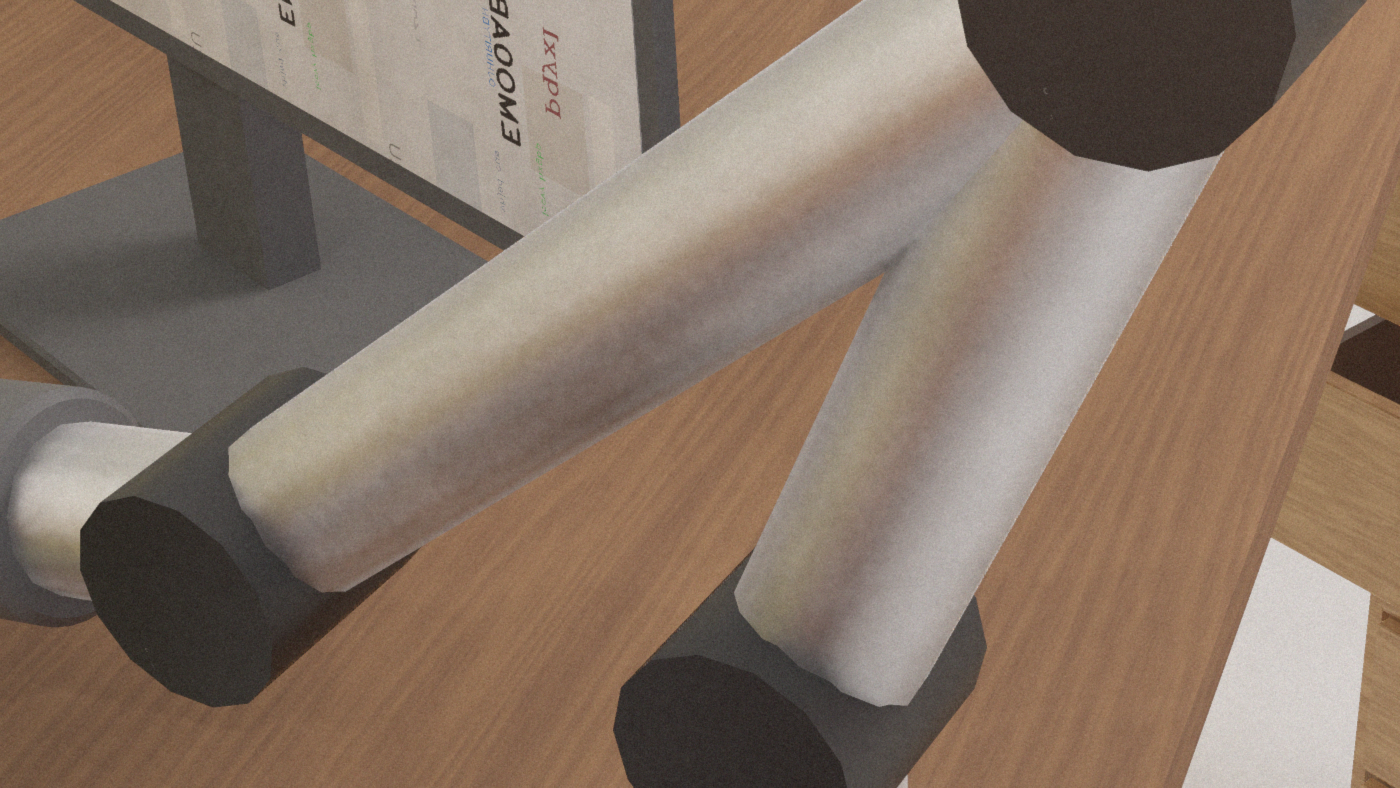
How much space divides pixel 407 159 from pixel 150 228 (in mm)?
243

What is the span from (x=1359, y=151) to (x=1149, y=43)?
28.28 inches

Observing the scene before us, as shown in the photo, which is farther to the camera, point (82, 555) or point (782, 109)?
point (82, 555)

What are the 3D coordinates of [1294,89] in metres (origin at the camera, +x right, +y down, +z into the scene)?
(0.268, -0.137, 1.195)

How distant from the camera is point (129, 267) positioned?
108.6cm

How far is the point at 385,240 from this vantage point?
1095 millimetres

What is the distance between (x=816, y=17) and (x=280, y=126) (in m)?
0.34

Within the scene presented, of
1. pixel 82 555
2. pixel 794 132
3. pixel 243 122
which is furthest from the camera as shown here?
pixel 243 122

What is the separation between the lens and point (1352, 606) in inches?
88.33

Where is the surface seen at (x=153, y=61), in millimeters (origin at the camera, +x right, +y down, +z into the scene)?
(-265, -161, 1284)

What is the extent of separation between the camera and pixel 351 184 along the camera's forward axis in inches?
44.89

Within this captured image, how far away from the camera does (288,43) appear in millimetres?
947

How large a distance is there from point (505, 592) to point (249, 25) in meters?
0.23

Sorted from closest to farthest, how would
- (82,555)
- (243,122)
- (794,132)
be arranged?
1. (794,132)
2. (82,555)
3. (243,122)

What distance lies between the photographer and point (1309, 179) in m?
1.12

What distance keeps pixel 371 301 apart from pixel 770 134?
1.801 ft

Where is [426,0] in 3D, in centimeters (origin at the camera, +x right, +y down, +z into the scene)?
(-8.9, -12.8, 86.0)

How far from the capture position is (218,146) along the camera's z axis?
105.0 centimetres

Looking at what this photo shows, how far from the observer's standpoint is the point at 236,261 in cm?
107.8

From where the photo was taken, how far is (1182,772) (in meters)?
0.83

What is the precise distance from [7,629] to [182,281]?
22.1 centimetres

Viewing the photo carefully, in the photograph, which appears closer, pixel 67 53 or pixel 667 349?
pixel 667 349
